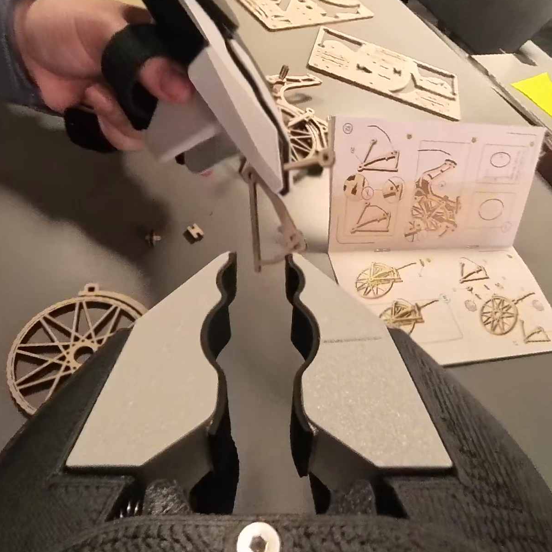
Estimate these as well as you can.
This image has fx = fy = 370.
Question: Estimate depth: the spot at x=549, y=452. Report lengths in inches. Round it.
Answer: 8 inches from the camera.

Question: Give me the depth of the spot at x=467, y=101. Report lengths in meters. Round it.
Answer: Approximately 0.42 meters.

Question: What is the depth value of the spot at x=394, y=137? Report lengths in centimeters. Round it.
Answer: Depth: 25 centimeters.

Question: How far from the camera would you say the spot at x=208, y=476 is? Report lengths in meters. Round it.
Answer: 0.17 meters.

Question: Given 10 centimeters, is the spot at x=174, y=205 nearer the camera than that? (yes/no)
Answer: No

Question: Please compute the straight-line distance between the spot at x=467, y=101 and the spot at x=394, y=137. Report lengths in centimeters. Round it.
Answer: Just about 24 centimeters.

